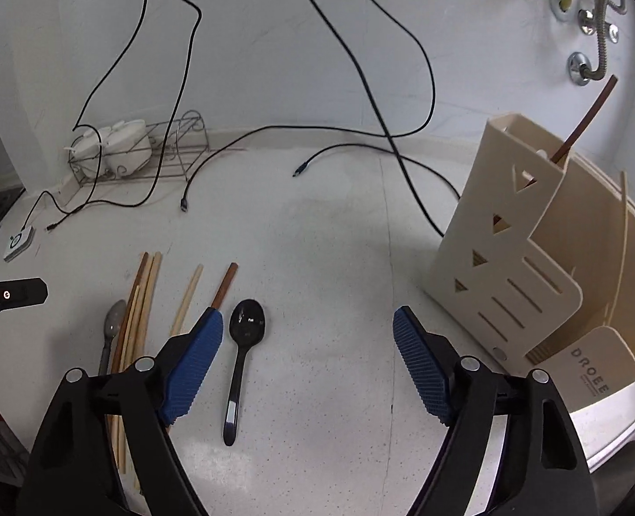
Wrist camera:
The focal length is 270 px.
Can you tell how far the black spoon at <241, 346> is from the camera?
around 212 millimetres
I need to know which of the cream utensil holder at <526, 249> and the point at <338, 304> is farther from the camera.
the point at <338, 304>
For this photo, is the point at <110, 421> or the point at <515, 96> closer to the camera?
the point at <110, 421>
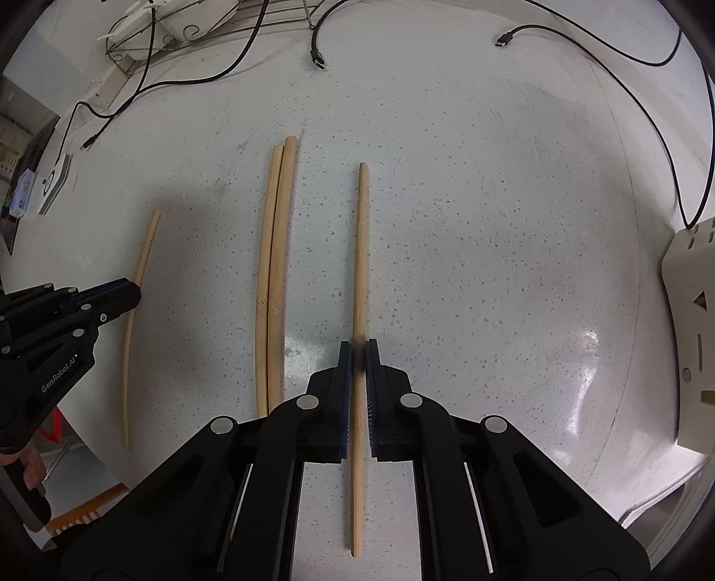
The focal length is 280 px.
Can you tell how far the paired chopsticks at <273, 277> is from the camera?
around 137 millimetres
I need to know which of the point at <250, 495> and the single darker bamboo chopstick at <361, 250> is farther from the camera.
the single darker bamboo chopstick at <361, 250>
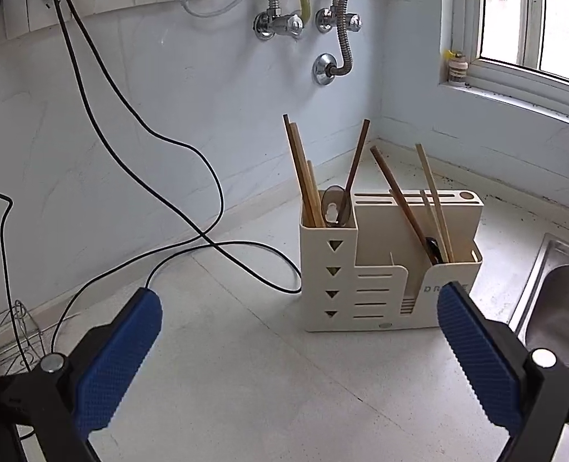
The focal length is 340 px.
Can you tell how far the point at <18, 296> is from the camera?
around 392 millimetres
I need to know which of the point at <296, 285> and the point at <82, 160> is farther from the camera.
the point at <296, 285>
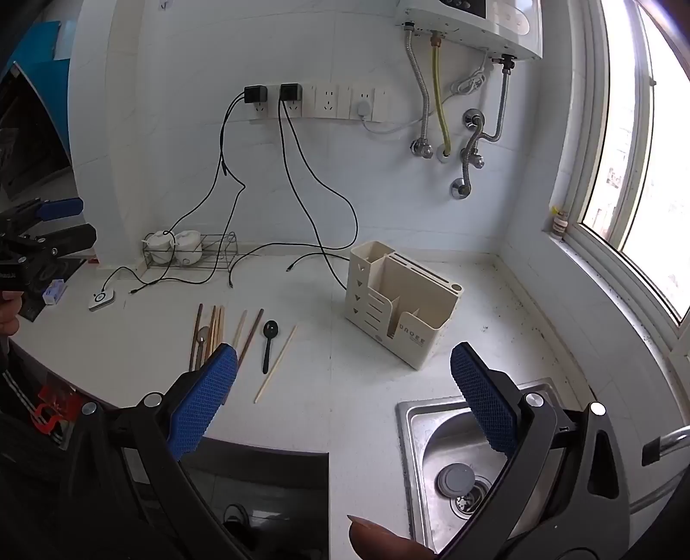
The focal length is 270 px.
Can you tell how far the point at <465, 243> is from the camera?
around 793 millimetres
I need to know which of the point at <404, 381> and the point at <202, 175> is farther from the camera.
the point at <202, 175>
